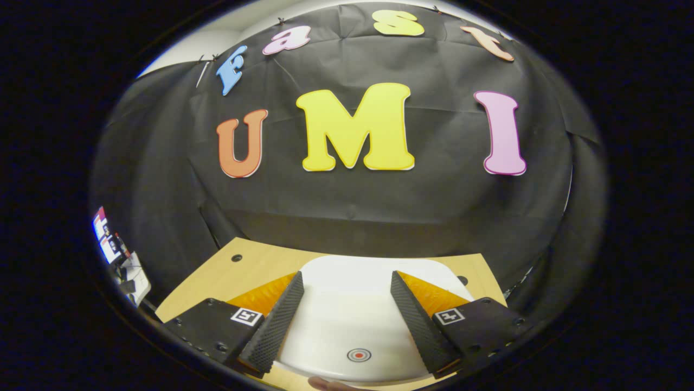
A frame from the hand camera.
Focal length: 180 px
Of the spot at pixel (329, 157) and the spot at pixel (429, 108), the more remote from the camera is the spot at pixel (329, 157).
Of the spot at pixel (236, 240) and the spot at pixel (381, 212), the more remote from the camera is the spot at pixel (236, 240).
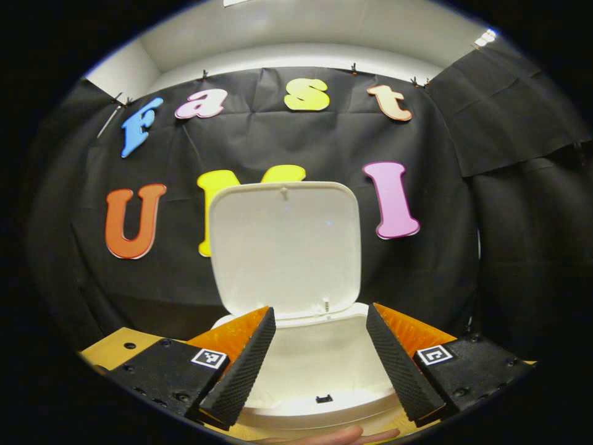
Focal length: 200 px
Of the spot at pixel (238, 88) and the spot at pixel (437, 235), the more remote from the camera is the spot at pixel (238, 88).
